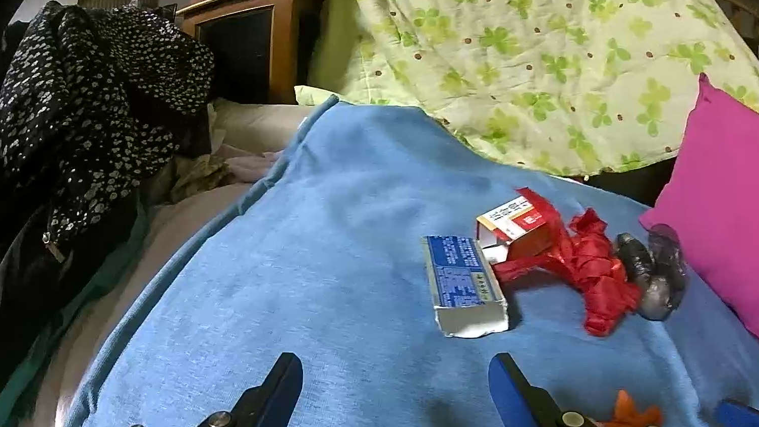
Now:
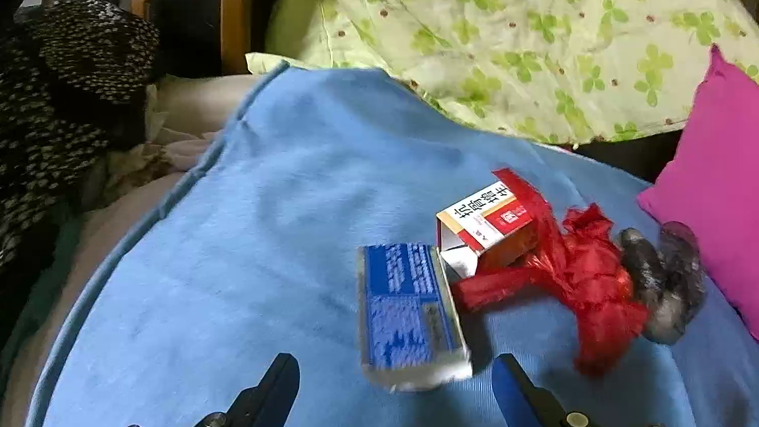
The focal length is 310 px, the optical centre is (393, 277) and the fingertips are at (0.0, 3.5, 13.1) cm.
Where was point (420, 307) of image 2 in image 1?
[471, 274]
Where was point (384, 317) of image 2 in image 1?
[446, 278]
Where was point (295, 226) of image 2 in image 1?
[363, 226]
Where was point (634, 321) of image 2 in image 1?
[627, 294]
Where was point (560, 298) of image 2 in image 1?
[569, 279]
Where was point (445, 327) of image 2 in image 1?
[488, 287]
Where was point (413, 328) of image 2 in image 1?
[468, 285]
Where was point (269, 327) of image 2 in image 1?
[352, 290]
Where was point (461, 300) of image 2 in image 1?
[498, 275]
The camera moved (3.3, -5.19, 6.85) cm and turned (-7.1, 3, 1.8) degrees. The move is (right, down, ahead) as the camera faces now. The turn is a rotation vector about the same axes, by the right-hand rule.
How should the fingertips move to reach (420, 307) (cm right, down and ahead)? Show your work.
Same point in image 1: (471, 274)
Lens distortion: small
Corrected for the turn = (471, 274) rotated by (7.1, -3, -1.8) degrees = (454, 233)
Shift in y = 233 - 307 = -74 px
Pixels from centre = 233 - 277 = -44 px
Depth = (focal length * move down - pixels from centre * move ahead) / shift = (310 * (-5.19) - (-44) * 6.85) / (-74) = (-1608.9 - (-301.4)) / (-74) = -1307.5 / (-74) = 17.7 cm
Right of the camera = (x - centre x) * depth / focal length = (420 - 393) * 17.7 / 310 = 1.5 cm
Down from the camera = (y - centre y) * depth / focal length = (307 - 277) * 17.7 / 310 = 1.7 cm
From the fingertips = (right, down, depth) - fingertips = (1.5, 1.7, 17.7) - (0.0, 3.5, 13.1) = (1.5, -1.8, 4.6) cm
Would closing now pinch that exact spot? no
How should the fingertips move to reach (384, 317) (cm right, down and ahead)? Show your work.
Same point in image 1: (446, 278)
Lens distortion: small
Corrected for the turn = (446, 278) rotated by (7.1, -3, -1.8) degrees = (429, 238)
Shift in y = 238 - 317 = -79 px
Pixels from centre = 238 - 277 = -39 px
Depth = (focal length * move down - pixels from centre * move ahead) / shift = (310 * (-5.19) - (-39) * 6.85) / (-79) = (-1608.9 - (-267.15)) / (-79) = -1341.75 / (-79) = 17.0 cm
Right of the camera = (x - centre x) * depth / focal length = (384 - 393) * 17.0 / 310 = -0.5 cm
Down from the camera = (y - centre y) * depth / focal length = (317 - 277) * 17.0 / 310 = 2.2 cm
From the fingertips = (right, down, depth) - fingertips = (-0.5, 2.2, 17.0) - (0.0, 3.5, 13.1) = (-0.5, -1.3, 3.9) cm
Would closing now pinch that exact spot? no
